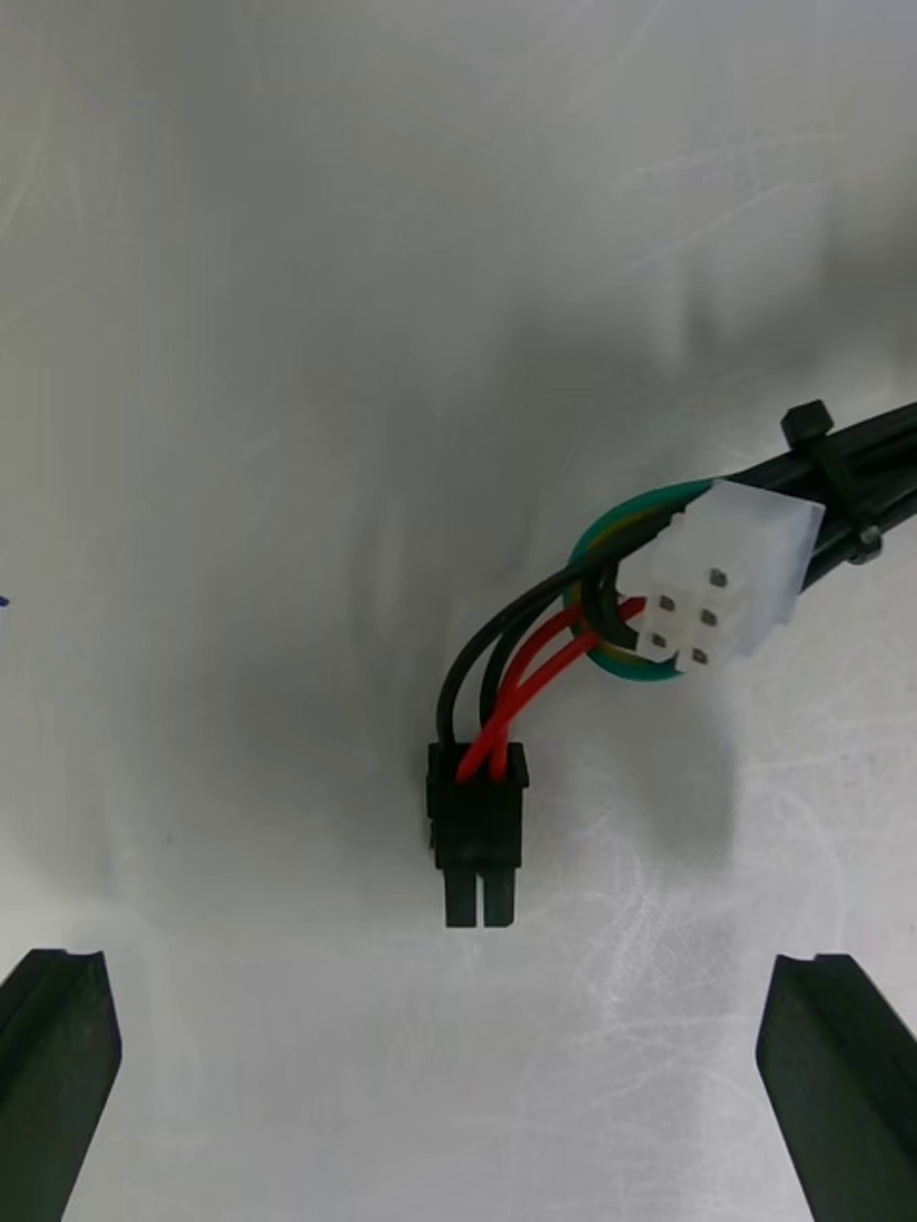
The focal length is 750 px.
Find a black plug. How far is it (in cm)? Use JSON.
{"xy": [476, 829], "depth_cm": 10.6}
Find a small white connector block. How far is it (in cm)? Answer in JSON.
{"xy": [726, 569], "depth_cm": 7.2}
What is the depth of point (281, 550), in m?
0.11
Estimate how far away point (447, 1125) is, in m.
0.13
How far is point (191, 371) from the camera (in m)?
0.10
